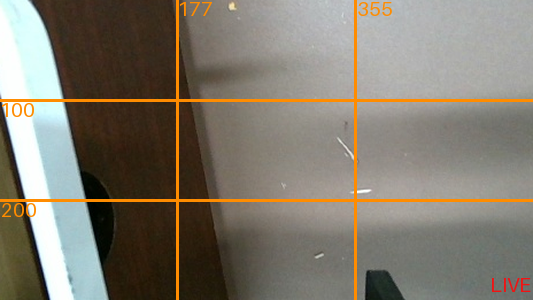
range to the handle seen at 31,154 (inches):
4.2
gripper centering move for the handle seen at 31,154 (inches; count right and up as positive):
(-1.8, +2.2)
